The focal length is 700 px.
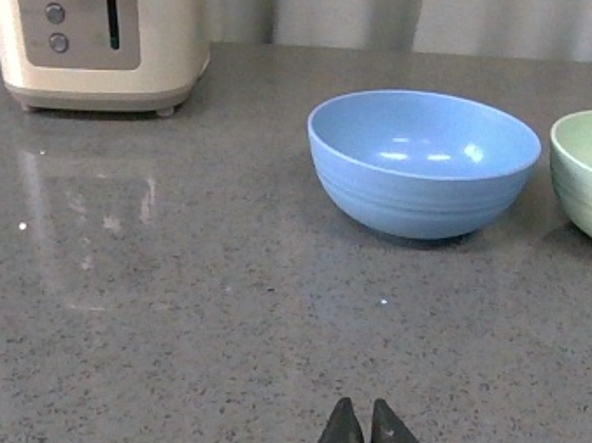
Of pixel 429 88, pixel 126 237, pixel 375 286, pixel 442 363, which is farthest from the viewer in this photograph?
pixel 429 88

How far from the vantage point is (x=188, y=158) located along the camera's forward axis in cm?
49.9

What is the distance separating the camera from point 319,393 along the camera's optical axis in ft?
0.949

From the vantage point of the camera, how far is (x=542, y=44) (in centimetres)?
78.5

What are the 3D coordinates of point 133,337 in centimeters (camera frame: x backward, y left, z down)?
(-31.7, 7.4, 5.3)

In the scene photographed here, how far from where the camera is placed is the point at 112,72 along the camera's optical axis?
52.6 centimetres

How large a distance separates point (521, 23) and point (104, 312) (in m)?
0.615

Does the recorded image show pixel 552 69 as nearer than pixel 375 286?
No

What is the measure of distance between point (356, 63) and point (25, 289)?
0.484 m

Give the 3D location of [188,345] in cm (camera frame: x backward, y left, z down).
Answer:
(-31.3, 4.9, 5.6)

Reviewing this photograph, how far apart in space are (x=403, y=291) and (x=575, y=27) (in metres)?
0.543

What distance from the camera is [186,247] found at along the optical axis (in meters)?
0.391

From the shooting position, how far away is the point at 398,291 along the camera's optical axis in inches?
14.21

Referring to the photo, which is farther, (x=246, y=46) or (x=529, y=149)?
(x=246, y=46)

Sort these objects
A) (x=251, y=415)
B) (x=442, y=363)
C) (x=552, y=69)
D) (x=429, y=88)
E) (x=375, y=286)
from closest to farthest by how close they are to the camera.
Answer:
1. (x=251, y=415)
2. (x=442, y=363)
3. (x=375, y=286)
4. (x=429, y=88)
5. (x=552, y=69)

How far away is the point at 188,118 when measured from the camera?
1.871ft

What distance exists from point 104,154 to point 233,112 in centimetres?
12.7

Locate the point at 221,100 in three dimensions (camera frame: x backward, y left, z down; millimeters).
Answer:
(-615, 65, -104)

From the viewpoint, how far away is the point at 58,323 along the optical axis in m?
0.323

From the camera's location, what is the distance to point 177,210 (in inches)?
16.89

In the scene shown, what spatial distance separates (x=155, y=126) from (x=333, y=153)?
0.225 m

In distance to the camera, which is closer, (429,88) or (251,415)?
(251,415)
